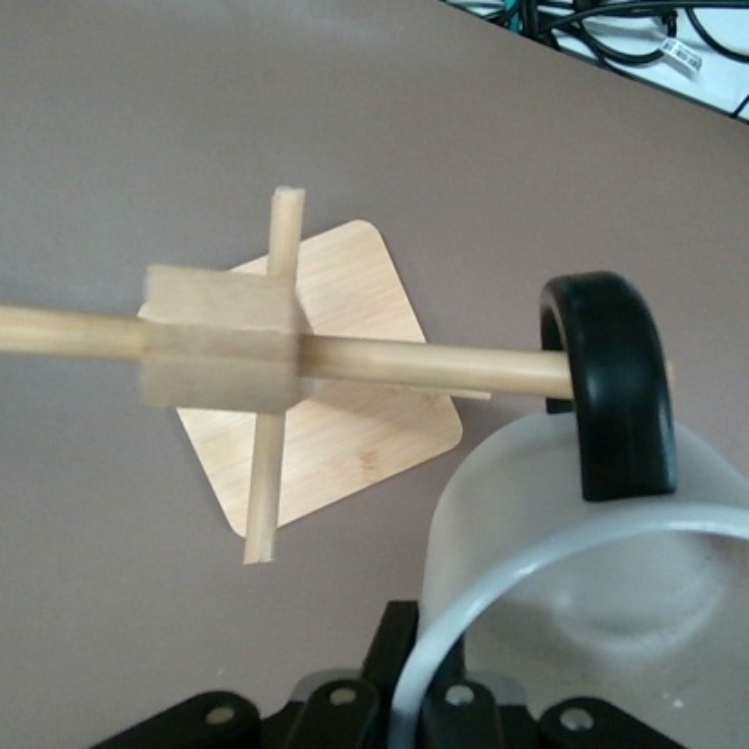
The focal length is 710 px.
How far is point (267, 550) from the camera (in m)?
0.231
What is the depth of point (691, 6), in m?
0.500
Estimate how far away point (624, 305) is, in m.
0.120
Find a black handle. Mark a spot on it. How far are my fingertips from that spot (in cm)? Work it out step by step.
Where the fingertips would meet: pixel (420, 666), depth ≈ 16.4 cm
Black handle: pixel (593, 316), depth ≈ 12.0 cm
Ahead = object depth − fingertip depth = 12.0 − 16.4 = -4.4 cm
Right of the fingertips ≈ 3.2 cm
Down from the fingertips ≈ -7.7 cm
Straight-line distance = √(ahead² + right² + down²) = √((-4.4)² + 3.2² + (-7.7)²) = 9.4 cm
